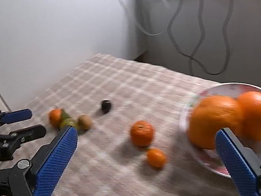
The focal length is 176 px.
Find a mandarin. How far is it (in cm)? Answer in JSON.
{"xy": [142, 137], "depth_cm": 23.8}
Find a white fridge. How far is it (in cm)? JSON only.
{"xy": [44, 13], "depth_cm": 40.5}
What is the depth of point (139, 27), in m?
0.730
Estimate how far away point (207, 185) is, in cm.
18.0
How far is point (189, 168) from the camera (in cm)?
20.8
